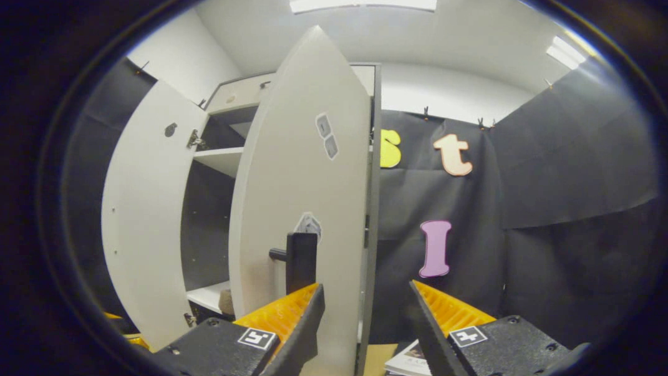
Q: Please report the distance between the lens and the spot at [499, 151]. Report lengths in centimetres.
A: 78.2 cm or so.
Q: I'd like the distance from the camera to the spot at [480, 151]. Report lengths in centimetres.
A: The depth is 84.2 cm.
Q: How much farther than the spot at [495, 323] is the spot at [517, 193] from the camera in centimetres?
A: About 59.0 cm.
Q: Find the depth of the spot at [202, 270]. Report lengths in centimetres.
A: Maybe 47.5 cm.
